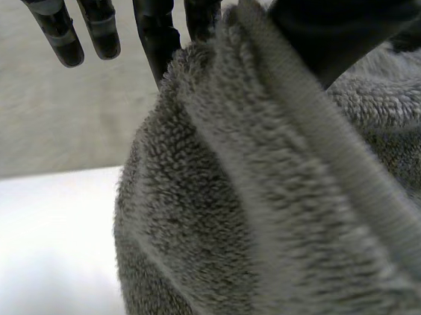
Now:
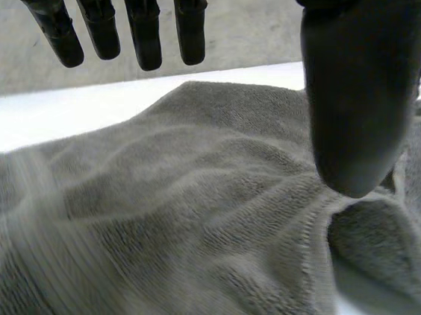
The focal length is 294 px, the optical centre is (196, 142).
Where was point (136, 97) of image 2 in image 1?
[92, 196]
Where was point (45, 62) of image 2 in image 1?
out of view
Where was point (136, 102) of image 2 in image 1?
[91, 205]
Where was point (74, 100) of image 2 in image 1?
[15, 200]
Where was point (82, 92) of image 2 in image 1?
[29, 186]
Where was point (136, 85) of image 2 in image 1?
[96, 176]
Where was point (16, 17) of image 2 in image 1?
out of view
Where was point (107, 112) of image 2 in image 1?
[51, 222]
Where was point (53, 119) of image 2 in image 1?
out of view
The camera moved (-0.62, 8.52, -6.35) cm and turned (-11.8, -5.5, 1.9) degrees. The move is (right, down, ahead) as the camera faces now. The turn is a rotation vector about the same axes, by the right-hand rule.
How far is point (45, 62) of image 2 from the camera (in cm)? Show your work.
Match in image 1: out of view, so can't triangulate
Depth ≈ 64.4 cm
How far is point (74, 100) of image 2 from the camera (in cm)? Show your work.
Match in image 1: (15, 200)
Lens distortion: small
Without the rotation = (15, 200) rotated by (11.8, 5.5, -1.9) degrees = (56, 142)
Parallax in y = 142 − 100 = 42 px
Pixels from centre = 142 − 142 = 0 px
Depth = (focal length × move down − pixels from centre × move ahead) ÷ parallax = (294 × 8.52 − 0 × (-6.35)) ÷ 42 = (2504.88 − 0) ÷ 42 = 2504.88 ÷ 42 = 59.6 cm
